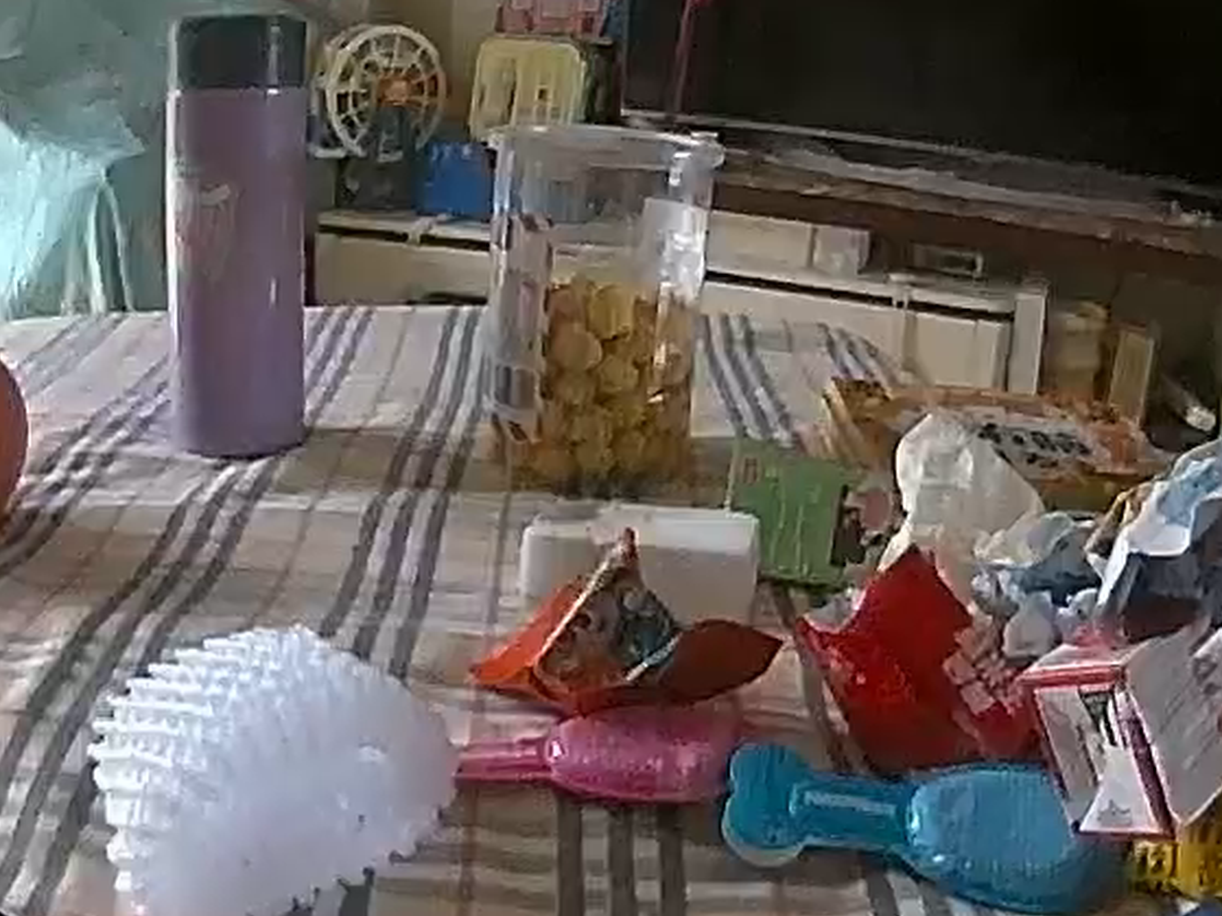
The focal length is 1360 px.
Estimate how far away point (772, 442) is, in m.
0.65
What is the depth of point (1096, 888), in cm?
33.1
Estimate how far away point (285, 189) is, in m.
0.56
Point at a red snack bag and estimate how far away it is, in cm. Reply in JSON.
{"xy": [919, 680], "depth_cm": 35.5}
